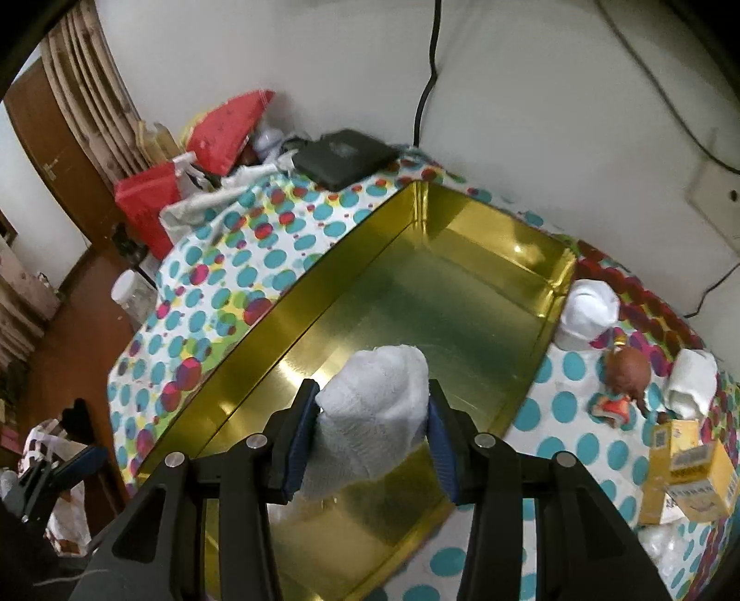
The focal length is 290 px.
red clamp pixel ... Not found
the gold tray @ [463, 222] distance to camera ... 22.9 cm
